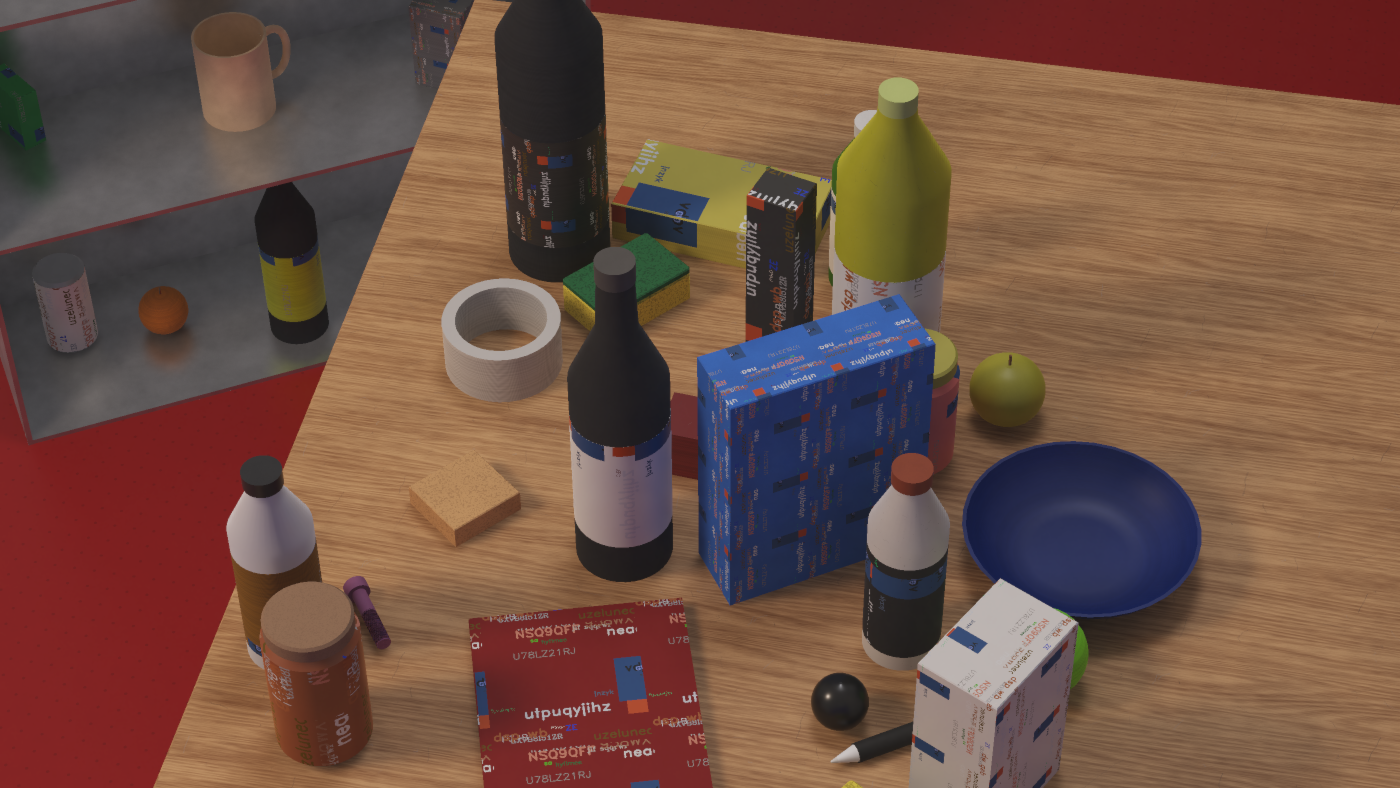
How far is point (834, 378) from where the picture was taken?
2106 mm

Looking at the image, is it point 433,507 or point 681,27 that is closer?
point 433,507

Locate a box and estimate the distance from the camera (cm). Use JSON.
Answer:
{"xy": [806, 442], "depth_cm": 214.1}

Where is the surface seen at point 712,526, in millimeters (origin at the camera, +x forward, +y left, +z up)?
(2213, -9, -101)

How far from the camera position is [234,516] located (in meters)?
2.10

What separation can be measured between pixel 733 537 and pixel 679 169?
469 mm

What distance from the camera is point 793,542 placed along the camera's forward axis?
221.3cm

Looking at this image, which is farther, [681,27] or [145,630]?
[145,630]

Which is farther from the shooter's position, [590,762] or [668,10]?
[668,10]

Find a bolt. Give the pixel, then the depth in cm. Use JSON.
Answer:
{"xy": [367, 609], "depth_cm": 221.3}

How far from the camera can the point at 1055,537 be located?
227.6cm

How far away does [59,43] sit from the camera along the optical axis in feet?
11.77

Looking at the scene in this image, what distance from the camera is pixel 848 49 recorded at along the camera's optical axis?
2.72 m

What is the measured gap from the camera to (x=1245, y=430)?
2.36 metres

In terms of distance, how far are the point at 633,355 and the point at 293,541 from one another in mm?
279

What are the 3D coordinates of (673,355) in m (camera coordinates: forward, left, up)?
(2.429, 0.022, 0.032)

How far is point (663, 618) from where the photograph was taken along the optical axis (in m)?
2.21

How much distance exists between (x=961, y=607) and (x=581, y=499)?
30.3 cm

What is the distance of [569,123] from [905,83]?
0.32m
